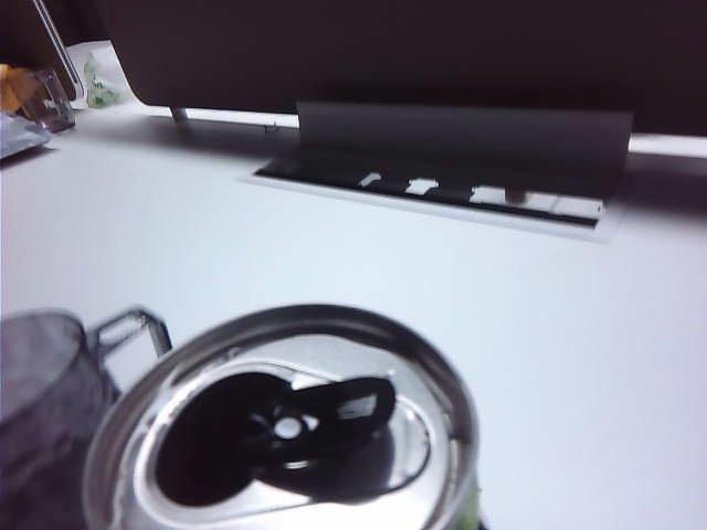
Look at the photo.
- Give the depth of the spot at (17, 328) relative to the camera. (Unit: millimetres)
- approximately 218 mm
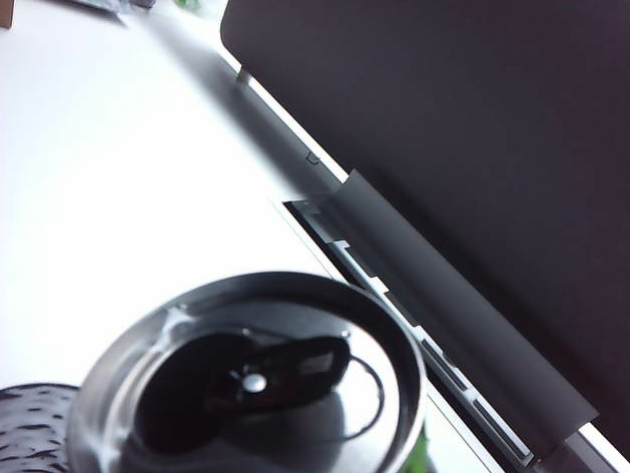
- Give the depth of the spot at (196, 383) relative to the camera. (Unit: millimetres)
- approximately 74 mm
